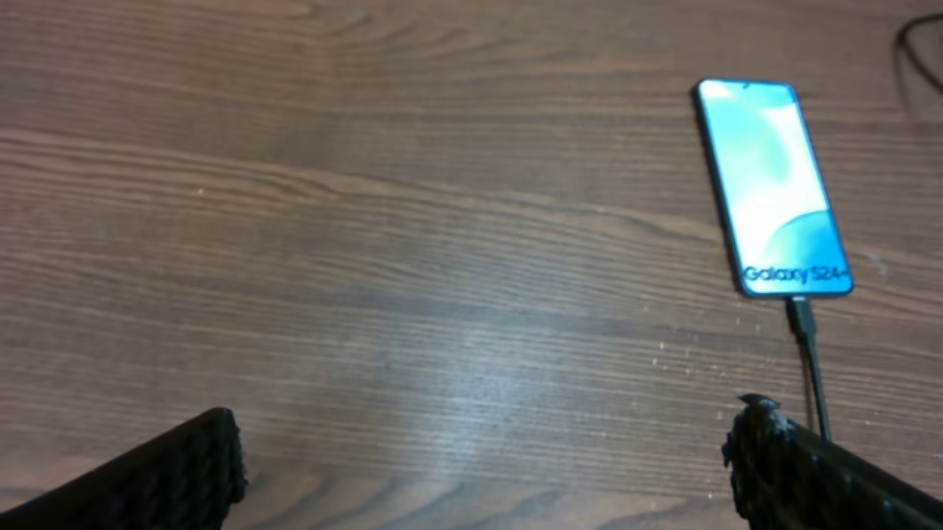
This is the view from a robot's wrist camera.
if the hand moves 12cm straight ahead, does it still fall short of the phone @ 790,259 Yep
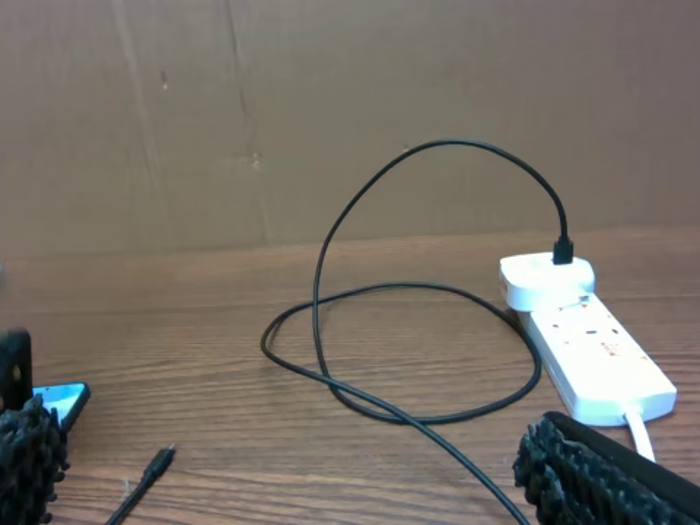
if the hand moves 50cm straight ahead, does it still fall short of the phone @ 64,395 Nope
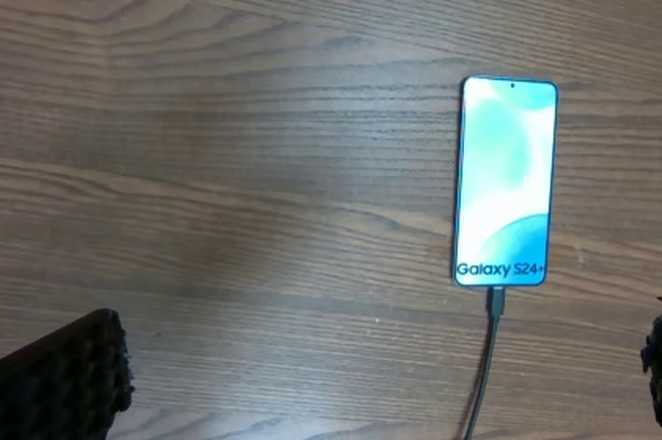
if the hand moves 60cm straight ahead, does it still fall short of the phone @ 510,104 Nope
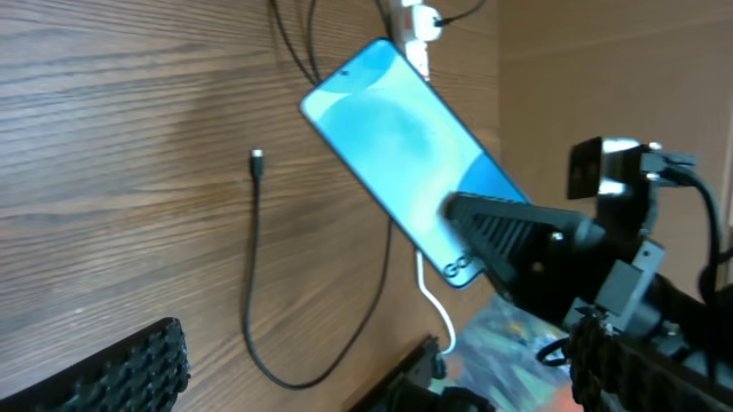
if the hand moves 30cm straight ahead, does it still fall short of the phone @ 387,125 Nope
